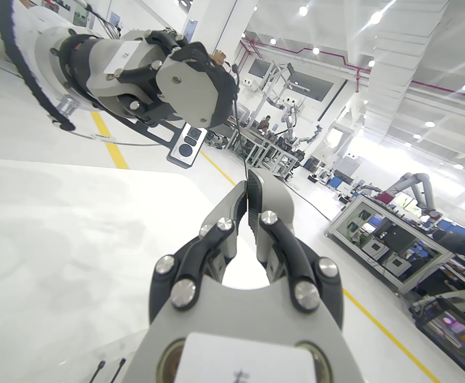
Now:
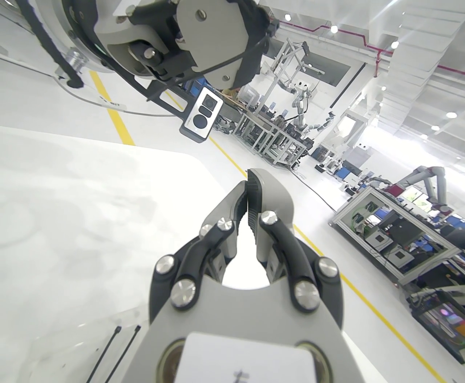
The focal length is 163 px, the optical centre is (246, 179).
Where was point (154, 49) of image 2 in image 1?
[139, 101]
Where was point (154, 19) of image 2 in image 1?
[138, 79]
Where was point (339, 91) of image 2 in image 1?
[325, 105]
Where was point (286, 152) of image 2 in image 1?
[278, 164]
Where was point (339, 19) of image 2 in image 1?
[319, 42]
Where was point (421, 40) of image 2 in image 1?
[395, 58]
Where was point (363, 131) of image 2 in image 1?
[351, 142]
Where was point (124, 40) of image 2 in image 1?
[113, 93]
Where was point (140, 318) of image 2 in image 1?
[125, 350]
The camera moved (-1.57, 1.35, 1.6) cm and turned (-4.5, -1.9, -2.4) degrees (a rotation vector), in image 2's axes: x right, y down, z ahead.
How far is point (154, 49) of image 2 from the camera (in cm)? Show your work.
Same point in image 1: (139, 101)
Lens distortion: small
With the camera's turn undone = (139, 101) rotated by (4.5, 1.9, 2.4) degrees = (146, 82)
Shift in y = 82 − 49 = 33 px
Pixels from centre = 82 − 179 = -97 px
Depth = (focal length × move down − pixels from centre × move ahead) / shift = (163 × 1.35 − (-97) × 1.6) / 33 = (220.05 − (-155.2)) / 33 = 375.25 / 33 = 11.4 cm
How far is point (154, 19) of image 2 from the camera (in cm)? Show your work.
Same point in image 1: (138, 79)
Lens distortion: small
With the camera's turn undone = (138, 79) rotated by (4.5, 1.9, 2.4) degrees = (145, 58)
Shift in y = 58 − 19 = 39 px
Pixels from centre = 58 − 179 = -121 px
Depth = (focal length × move down − pixels from centre × move ahead) / shift = (163 × 1.35 − (-121) × 1.6) / 39 = (220.05 − (-193.6)) / 39 = 413.65 / 39 = 10.6 cm
